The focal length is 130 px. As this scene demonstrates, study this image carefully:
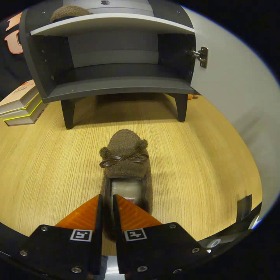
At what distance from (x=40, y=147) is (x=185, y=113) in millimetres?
390

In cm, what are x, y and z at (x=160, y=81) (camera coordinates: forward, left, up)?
(26.6, -5.5, 15.1)

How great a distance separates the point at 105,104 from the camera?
377mm

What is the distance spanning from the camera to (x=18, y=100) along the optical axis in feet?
0.738

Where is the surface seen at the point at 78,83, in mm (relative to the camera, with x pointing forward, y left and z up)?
(243, 131, 155)

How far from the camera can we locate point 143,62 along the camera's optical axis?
43.2 cm

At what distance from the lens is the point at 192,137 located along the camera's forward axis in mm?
305

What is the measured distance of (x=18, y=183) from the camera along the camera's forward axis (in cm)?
16.9

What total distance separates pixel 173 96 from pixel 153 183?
0.801 ft

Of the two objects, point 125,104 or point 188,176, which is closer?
point 188,176

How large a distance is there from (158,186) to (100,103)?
325mm

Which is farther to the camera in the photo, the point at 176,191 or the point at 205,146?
the point at 205,146

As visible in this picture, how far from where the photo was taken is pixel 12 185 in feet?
0.524

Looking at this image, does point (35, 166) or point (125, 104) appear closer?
point (35, 166)

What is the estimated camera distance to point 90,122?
0.315 m

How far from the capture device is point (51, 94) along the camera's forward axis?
0.650 ft

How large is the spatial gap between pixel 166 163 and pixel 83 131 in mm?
214
